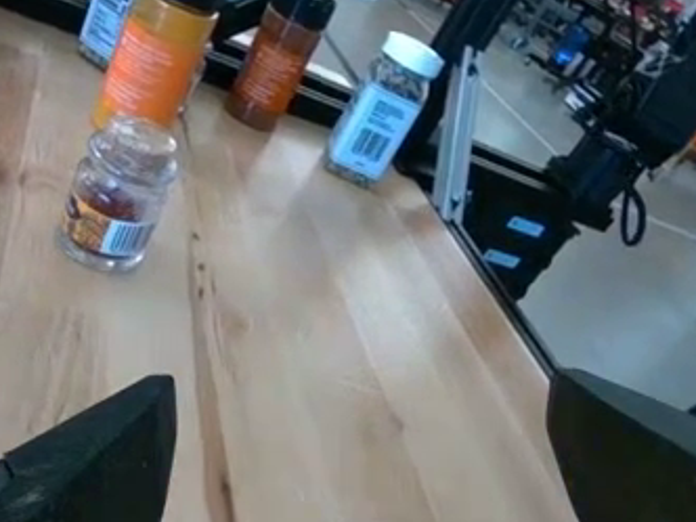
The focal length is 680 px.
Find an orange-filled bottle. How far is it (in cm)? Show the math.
Location: (177, 1)
Edge pixels: (124, 29), (201, 57)
Apparent span = √((201 - 124)² + (57 - 29)²) = 82 px
Actual span ≈ 4.4 cm
Depth = focal length × actual span / apparent span = 680 × 4.4 / 82 = 36.5 cm
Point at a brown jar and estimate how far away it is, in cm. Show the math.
Location: (298, 11)
Edge pixels: (251, 43), (305, 67)
Apparent span = √((305 - 251)² + (67 - 43)²) = 59 px
Actual span ≈ 4.3 cm
Depth = focal length × actual span / apparent span = 680 × 4.3 / 59 = 49.6 cm
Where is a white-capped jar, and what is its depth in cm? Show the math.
Location: (382, 110)
Edge pixels: (345, 176), (420, 43)
Apparent span = √((420 - 345)² + (176 - 43)²) = 153 px
Actual span ≈ 10.8 cm
Depth = focal length × actual span / apparent span = 680 × 10.8 / 153 = 48.0 cm
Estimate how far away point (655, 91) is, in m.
0.649
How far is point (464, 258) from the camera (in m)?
0.508
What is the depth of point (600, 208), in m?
0.726
